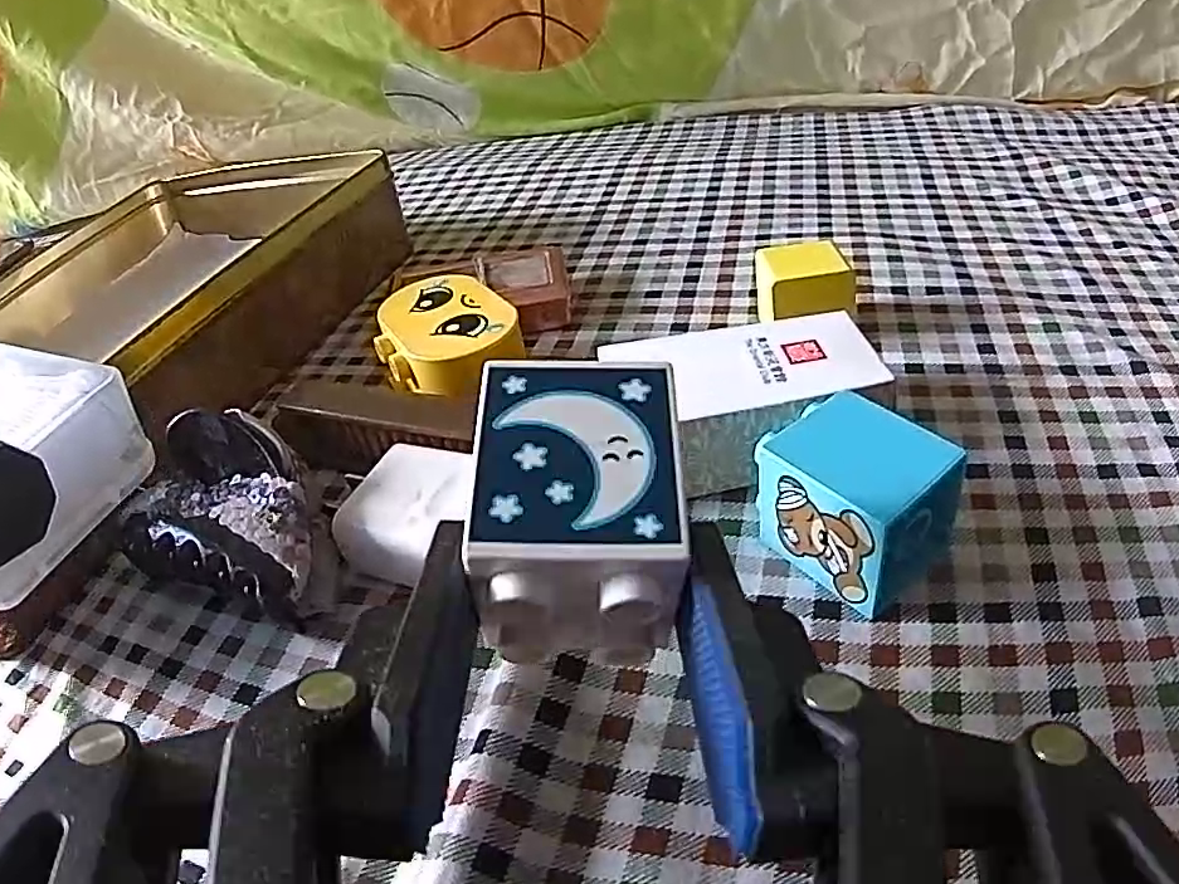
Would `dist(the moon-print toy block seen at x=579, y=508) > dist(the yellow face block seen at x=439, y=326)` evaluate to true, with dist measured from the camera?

no

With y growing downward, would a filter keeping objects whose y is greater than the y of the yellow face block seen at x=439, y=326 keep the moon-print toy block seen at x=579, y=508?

yes

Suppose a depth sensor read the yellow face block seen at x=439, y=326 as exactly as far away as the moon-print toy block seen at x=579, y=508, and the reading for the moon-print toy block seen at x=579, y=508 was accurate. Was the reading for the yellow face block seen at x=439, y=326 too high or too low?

too low

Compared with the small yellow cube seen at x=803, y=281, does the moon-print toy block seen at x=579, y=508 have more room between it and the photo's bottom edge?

no

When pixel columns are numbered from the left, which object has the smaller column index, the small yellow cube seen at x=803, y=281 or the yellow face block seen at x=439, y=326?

the yellow face block

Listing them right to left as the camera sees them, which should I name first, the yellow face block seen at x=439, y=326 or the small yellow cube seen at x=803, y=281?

the small yellow cube

